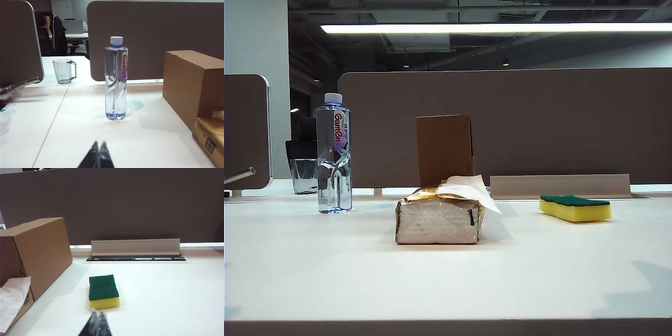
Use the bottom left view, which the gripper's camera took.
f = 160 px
(1) Relative to my gripper, is the box near (38, 252) on the left or the right?
Solution: Left for the box near (38, 252).
(2) How much farther forward along the gripper's axis is the box near (38, 252) than the fingertips in cm?
Solution: Estimated 29.0cm.
(3) After going 42cm forward, am I still short of the sponge near (103, 291)? Reply YES or NO.
Solution: NO
